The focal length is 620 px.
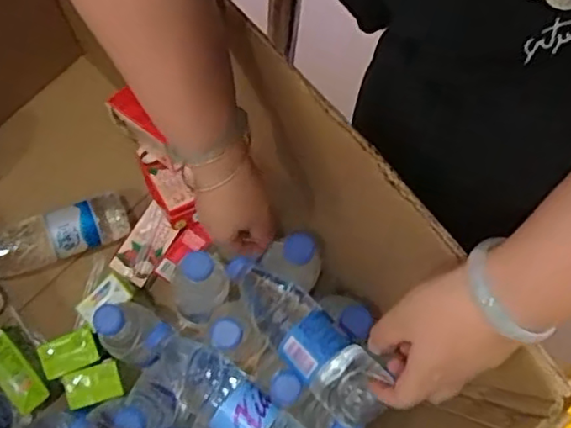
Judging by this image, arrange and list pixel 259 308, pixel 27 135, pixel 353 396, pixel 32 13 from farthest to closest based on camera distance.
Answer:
pixel 27 135, pixel 32 13, pixel 259 308, pixel 353 396

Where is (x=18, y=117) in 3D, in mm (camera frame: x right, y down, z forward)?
(-389, -141, 865)

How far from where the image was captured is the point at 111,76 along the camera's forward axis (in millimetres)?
927

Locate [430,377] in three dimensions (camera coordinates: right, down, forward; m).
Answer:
(0.086, 0.098, 0.385)

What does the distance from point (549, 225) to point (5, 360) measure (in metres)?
0.658

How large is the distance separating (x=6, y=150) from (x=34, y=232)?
16.4 cm

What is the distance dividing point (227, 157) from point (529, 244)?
0.688ft

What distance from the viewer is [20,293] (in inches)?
31.61

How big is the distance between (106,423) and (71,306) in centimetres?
22.6

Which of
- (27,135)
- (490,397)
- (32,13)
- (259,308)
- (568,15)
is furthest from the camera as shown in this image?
(27,135)

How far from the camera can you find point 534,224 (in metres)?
0.327

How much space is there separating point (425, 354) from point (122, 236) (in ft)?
1.857

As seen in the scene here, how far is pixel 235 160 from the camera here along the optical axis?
1.467 feet

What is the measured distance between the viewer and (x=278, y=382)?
618mm

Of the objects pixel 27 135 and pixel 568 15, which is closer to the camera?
pixel 568 15

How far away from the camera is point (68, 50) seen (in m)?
0.864

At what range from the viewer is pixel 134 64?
382mm

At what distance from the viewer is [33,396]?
732mm

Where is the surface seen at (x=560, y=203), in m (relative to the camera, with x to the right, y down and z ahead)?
(0.131, -0.005, 0.316)

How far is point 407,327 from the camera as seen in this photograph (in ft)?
1.226

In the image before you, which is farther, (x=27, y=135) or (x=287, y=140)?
(x=27, y=135)

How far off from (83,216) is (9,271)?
126mm
